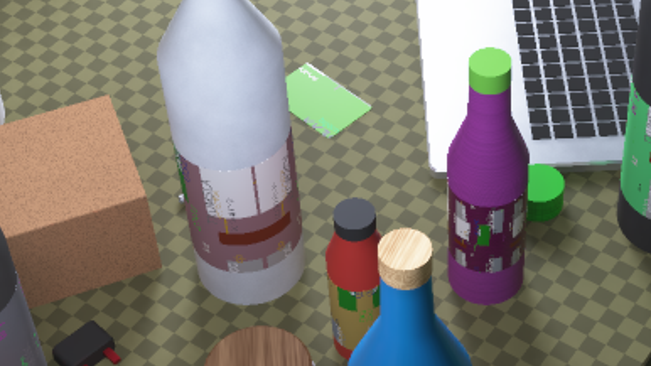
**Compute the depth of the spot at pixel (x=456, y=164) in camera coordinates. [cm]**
107.9

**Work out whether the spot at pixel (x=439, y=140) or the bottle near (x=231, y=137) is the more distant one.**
spot at pixel (x=439, y=140)

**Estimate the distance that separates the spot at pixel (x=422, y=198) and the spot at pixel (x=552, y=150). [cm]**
11.8

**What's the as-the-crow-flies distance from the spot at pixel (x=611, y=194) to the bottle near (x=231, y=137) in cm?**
36.1

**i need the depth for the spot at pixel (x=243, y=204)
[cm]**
110.2

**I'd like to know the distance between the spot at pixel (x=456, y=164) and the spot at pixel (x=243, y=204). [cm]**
15.9

